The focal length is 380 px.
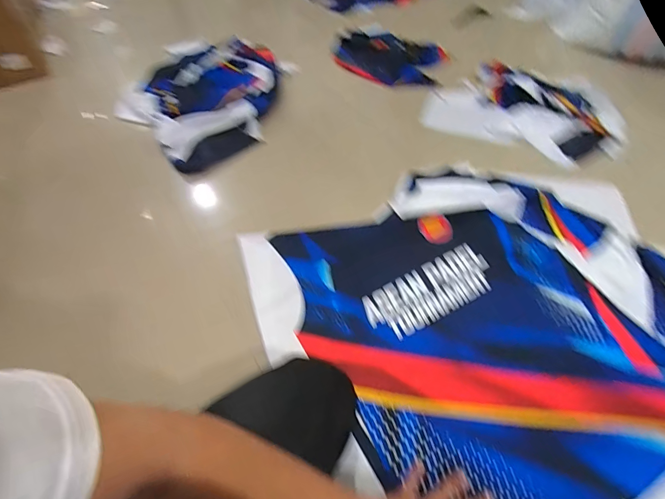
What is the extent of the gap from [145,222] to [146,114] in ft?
1.065

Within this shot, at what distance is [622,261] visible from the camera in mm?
736

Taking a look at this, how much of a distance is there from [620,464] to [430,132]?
95.5cm

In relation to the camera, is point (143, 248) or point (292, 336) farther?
point (143, 248)

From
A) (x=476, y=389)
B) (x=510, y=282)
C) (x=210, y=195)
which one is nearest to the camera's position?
(x=476, y=389)

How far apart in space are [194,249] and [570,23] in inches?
62.12

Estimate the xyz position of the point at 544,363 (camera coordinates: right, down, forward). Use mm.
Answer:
(369, 198, 663)

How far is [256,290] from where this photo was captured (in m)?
0.735

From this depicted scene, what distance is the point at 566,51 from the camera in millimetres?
1434

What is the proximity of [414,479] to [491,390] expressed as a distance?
21.7 centimetres

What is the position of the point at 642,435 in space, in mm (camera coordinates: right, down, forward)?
(469, 282, 576)

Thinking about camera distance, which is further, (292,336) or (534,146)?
(534,146)

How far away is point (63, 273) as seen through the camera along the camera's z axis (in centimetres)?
93.4

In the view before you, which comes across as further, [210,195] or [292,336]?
[210,195]

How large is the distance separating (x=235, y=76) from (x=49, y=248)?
71.9 cm

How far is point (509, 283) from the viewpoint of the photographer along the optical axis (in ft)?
2.482

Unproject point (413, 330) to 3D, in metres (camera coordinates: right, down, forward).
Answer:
(0.151, 0.150, 0.710)

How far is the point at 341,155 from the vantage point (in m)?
1.193

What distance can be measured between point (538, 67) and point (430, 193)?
1.155m

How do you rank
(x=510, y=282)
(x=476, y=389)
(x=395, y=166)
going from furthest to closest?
(x=395, y=166)
(x=510, y=282)
(x=476, y=389)

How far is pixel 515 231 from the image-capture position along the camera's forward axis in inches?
31.89

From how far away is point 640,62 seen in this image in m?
1.326

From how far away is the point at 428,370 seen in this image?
0.674 metres
